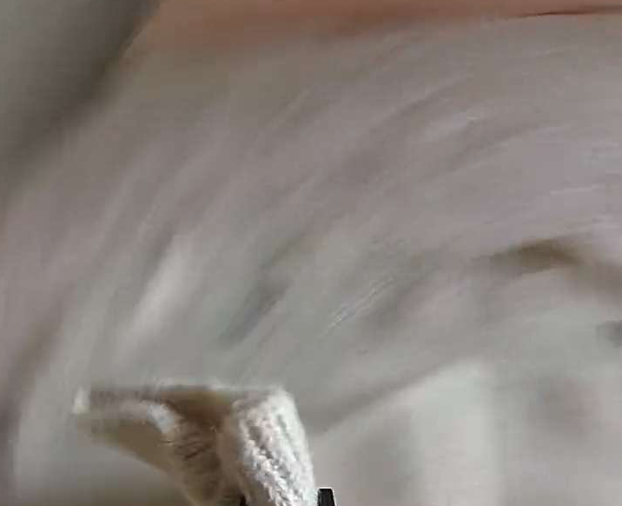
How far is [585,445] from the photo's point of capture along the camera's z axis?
200mm

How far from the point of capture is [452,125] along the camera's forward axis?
1.386 ft

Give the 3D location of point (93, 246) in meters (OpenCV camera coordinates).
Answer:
(-0.171, -0.011, 0.404)

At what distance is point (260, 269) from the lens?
0.34 meters

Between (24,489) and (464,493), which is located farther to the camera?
(24,489)

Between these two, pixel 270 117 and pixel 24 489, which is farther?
pixel 270 117

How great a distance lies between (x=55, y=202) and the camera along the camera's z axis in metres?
0.49

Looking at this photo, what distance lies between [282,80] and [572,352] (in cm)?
43.2

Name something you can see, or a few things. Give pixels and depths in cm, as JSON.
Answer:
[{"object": "garment", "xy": [589, 489], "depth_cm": 18.5}]

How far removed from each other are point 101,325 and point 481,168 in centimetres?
28.1

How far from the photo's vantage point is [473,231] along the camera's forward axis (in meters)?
0.32

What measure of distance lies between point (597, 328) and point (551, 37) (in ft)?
1.46

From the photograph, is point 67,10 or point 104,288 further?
point 67,10

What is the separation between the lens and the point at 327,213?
1.189ft

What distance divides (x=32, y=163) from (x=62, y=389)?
396 millimetres

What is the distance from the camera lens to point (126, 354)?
305mm

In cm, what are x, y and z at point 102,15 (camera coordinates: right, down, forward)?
(-61.7, -76.7, 146.8)

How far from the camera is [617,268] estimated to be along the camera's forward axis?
27.2 centimetres
